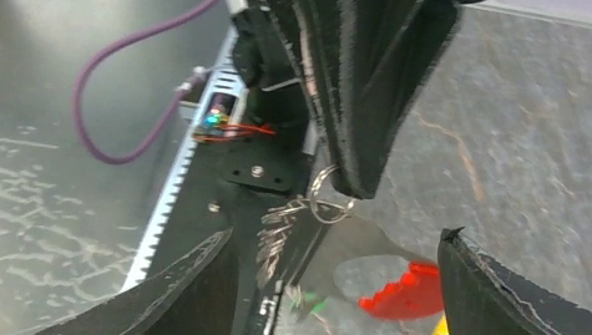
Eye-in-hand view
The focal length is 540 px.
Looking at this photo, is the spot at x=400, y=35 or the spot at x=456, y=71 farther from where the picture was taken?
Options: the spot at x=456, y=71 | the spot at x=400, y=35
the spot at x=456, y=71
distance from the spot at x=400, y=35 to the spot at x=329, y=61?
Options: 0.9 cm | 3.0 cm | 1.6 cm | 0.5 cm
3.0 cm
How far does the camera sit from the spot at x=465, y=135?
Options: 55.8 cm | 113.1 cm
55.8 cm
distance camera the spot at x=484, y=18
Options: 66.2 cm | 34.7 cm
66.2 cm
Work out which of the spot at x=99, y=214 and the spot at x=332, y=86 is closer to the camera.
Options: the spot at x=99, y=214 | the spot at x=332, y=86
the spot at x=332, y=86
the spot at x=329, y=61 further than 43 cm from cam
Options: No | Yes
No
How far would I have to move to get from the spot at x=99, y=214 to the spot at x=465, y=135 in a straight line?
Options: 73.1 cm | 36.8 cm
36.8 cm
